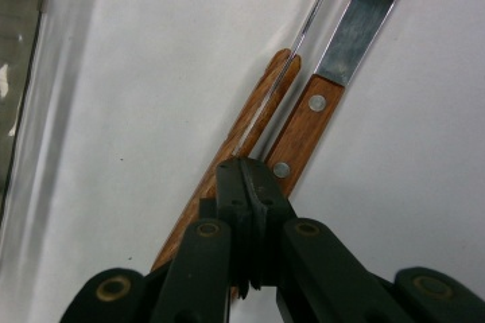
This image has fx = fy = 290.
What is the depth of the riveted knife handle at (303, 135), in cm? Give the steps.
Actual size ~ 1.3 cm
Edge pixels: (284, 125), (316, 142)
Size in the image = sqrt((316 - 284)**2 + (142 - 125)**2) = 36 px
Depth = focal length * actual size / size in the image = 290 * 1.3 / 36 = 10.5 cm
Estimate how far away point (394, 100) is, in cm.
10.8
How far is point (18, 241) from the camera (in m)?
0.143
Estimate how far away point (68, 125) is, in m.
0.135
